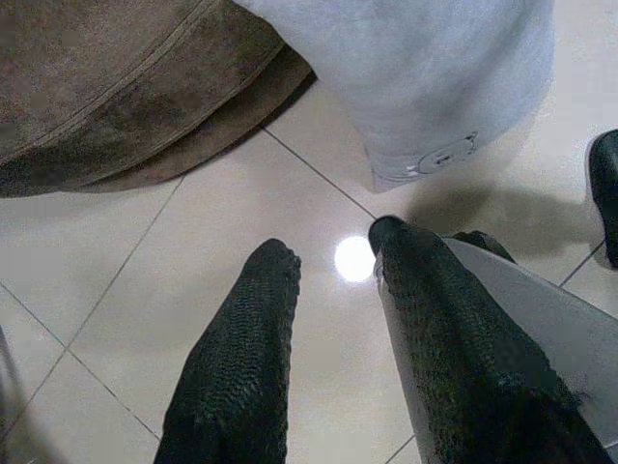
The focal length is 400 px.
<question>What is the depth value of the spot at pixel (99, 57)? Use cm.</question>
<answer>It's about 28.8 cm away.</answer>
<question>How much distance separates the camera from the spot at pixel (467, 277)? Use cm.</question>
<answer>Around 7.3 cm.</answer>
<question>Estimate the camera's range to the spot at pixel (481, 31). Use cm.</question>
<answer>It's about 31.5 cm away.</answer>
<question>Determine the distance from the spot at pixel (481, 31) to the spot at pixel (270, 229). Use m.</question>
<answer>The distance is about 0.421 m.</answer>
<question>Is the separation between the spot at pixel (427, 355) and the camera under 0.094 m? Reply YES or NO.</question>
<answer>YES</answer>
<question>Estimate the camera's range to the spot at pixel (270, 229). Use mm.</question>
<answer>646 mm from the camera.</answer>
